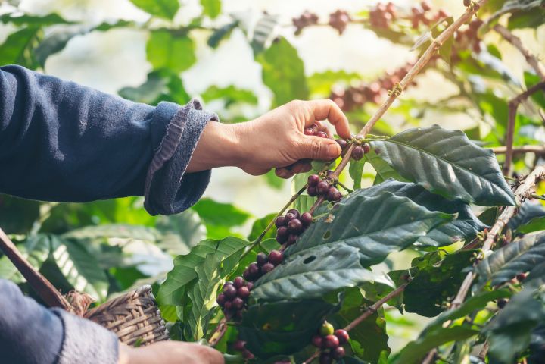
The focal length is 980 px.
From one end to the other, the green leaf at column 370, row 226 is roughly 6.7 inches.
A grasp on the green leaf at column 370, row 226 requires a jaw opening of about 2.6 inches.
The camera sees the green leaf at column 370, row 226 at a depth of 38.8 inches.
